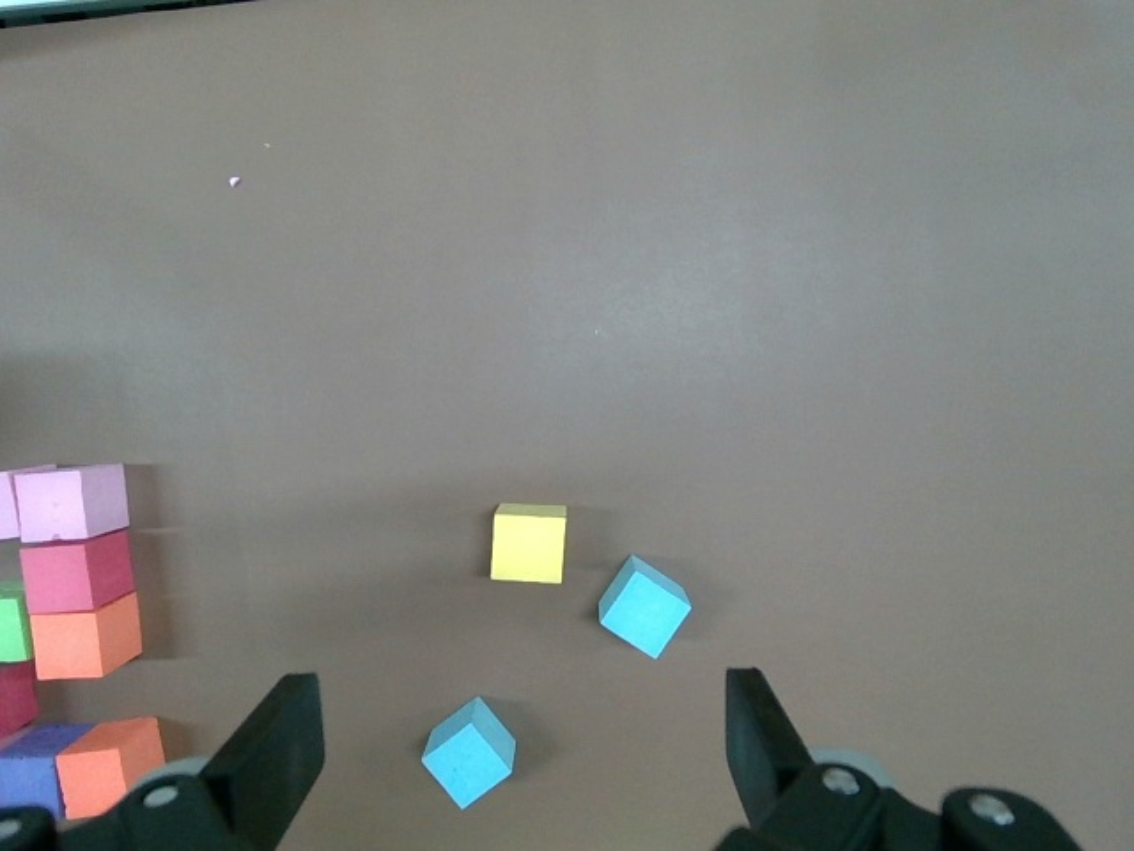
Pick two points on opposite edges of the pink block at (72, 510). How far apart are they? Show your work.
Actual size ≈ 6.1 cm
Edges: (68, 470), (76, 539)
Apparent size = sqrt((76 - 68)^2 + (539 - 470)^2) = 69 px
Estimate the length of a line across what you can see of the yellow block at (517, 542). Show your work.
Actual size ≈ 6.2 cm
Edges: (492, 541), (563, 544)
Apparent size = sqrt((563 - 492)^2 + (544 - 541)^2) = 71 px
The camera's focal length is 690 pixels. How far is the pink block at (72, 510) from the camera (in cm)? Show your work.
Distance = focal length * actual size / apparent size = 690 * 6.1 / 69 = 61.0 cm
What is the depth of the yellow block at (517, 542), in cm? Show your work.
Distance = focal length * actual size / apparent size = 690 * 6.2 / 71 = 60.3 cm
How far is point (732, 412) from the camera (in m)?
0.653
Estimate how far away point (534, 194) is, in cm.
63.9
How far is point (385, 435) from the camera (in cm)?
65.7
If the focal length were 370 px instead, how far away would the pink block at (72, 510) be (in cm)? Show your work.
Distance = focal length * actual size / apparent size = 370 * 6.1 / 69 = 32.7 cm
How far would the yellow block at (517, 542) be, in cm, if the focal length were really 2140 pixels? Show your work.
Distance = focal length * actual size / apparent size = 2140 * 6.2 / 71 = 186.9 cm
